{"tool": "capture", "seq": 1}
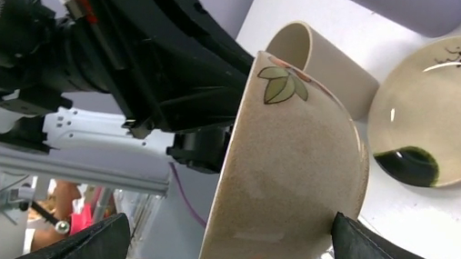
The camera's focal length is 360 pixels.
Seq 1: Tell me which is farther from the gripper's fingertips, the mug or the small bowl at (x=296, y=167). The mug
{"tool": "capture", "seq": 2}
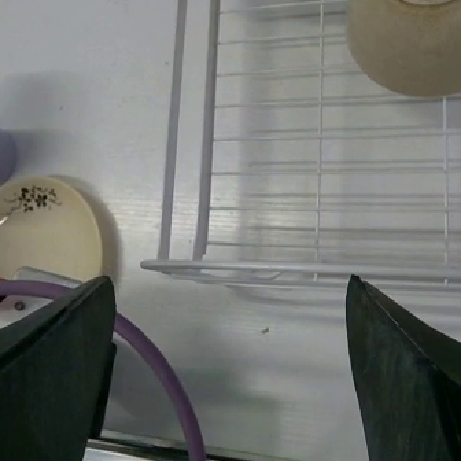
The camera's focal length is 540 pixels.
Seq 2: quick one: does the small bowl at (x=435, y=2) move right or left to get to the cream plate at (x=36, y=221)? Left
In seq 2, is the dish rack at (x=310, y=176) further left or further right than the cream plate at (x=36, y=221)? Right
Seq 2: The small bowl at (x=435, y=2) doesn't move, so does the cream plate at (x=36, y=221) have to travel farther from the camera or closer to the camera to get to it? Closer
